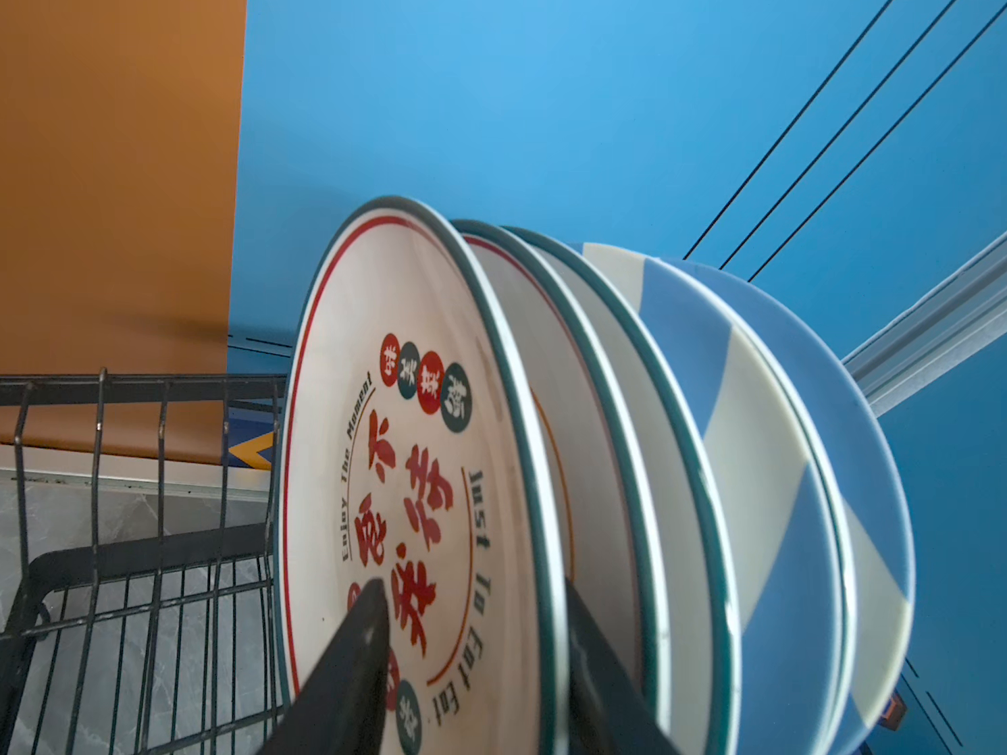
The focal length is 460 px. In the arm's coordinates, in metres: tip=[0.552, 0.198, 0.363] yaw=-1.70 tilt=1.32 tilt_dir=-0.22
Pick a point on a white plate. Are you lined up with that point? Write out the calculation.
White plate: at (592, 449)
Spot straight below the gripper: (462, 599)
Error right in the image ≈ 0.019 m
Error up in the image ≈ 0.021 m
Image right, in the arm's axes = (cos(yaw), sin(yaw)) = (cos(-1.70), sin(-1.70)) = (-0.129, -0.992)
Image up, in the arm's axes = (-sin(yaw), cos(yaw)) = (0.992, -0.129)
Move = error right × image right + error up × image up = 0.019 × (-0.129, -0.992) + 0.021 × (0.992, -0.129) = (0.018, -0.022) m
Goal = tip + move = (0.552, 0.198) + (0.018, -0.022) = (0.570, 0.176) m
Distance to move = √(0.018² + (-0.022)²) = 0.028 m
Lined up (within 0.02 m)? 0.028 ≥ 0.02, so no
